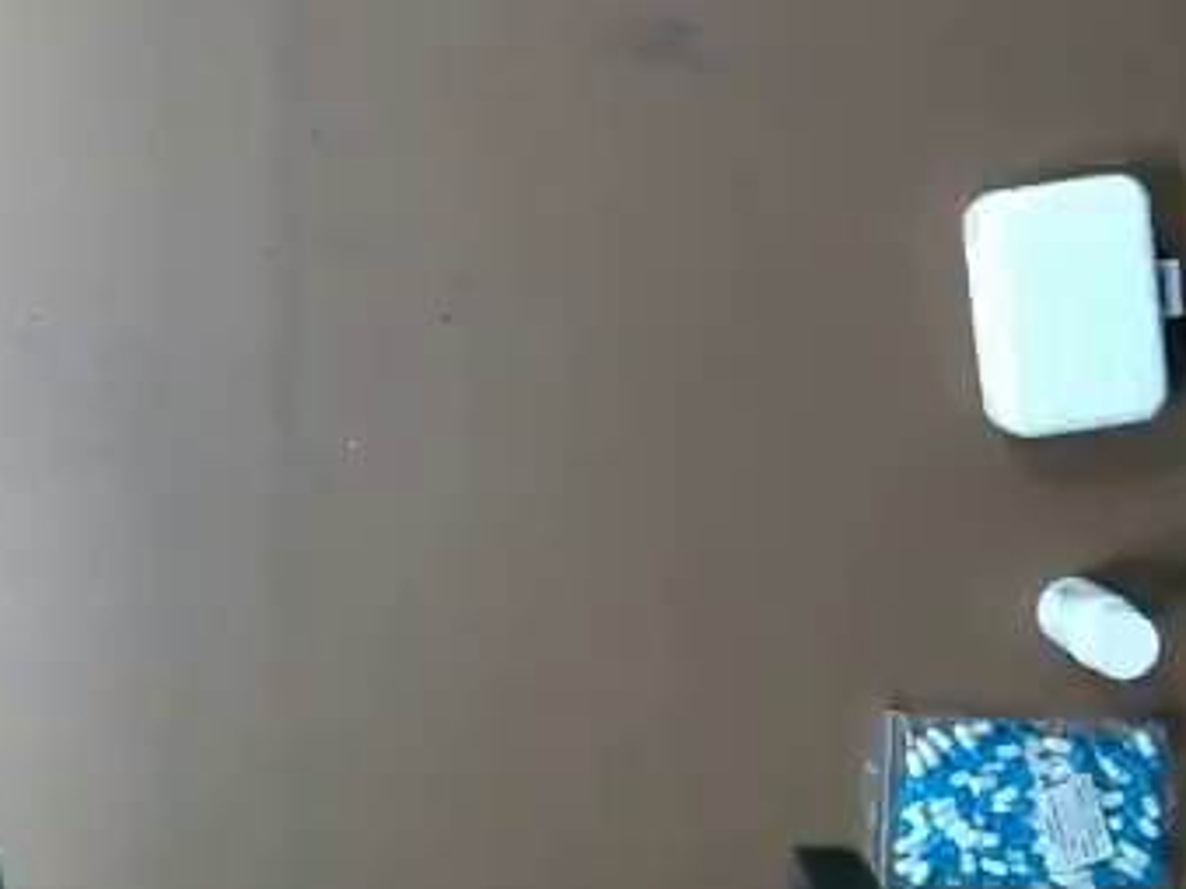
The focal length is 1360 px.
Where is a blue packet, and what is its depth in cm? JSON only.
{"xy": [988, 803], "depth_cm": 63.0}
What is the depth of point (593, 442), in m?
0.623
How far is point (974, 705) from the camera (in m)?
0.633
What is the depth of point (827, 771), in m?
0.637
